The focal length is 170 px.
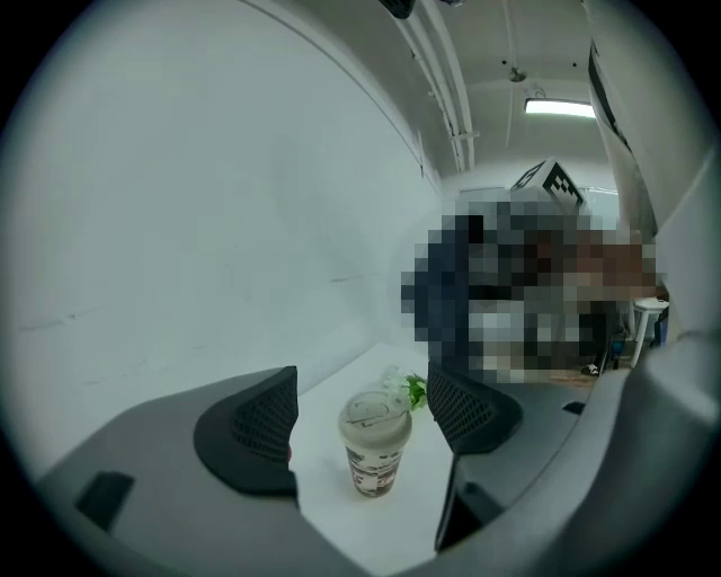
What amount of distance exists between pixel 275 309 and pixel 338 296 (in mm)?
243

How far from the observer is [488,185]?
190.4 centimetres

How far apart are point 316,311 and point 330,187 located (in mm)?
449

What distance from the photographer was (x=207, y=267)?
281 millimetres

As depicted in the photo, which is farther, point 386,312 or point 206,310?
point 386,312

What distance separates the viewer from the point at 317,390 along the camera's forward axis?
0.48 m

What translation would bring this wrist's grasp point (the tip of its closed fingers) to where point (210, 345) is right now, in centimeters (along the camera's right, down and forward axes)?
(-32.6, 7.3, 16.7)

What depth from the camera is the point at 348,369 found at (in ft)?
1.98

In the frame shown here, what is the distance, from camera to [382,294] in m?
0.85

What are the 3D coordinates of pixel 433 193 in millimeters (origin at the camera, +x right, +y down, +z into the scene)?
(864, -1114, 1813)

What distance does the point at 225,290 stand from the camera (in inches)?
12.34

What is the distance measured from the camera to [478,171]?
6.354 ft

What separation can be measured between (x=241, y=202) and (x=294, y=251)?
19.2 centimetres

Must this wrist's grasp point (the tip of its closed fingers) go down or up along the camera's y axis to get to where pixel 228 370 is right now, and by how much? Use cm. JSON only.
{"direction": "down", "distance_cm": 13.7}

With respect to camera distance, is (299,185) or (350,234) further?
(350,234)

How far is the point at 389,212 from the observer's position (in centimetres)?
92.7

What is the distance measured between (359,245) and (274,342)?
1.628ft

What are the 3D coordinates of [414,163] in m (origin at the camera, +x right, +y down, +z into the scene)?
(0.493, -1.142, 1.358)

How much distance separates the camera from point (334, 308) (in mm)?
590

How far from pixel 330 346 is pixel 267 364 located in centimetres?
23.0

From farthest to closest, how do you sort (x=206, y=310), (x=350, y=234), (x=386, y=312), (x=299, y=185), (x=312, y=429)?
(x=386, y=312) > (x=350, y=234) > (x=299, y=185) > (x=312, y=429) > (x=206, y=310)

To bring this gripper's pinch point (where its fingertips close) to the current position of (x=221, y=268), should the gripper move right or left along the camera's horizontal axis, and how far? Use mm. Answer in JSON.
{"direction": "left", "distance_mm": 310}

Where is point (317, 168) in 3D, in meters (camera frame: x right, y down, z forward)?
(-0.155, -0.411, 0.517)

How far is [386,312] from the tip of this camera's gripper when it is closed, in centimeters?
79.2

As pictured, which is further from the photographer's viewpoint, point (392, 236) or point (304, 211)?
point (392, 236)

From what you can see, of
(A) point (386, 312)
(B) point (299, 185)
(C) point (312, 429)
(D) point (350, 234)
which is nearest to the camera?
(C) point (312, 429)

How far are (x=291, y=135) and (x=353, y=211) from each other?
0.37 m
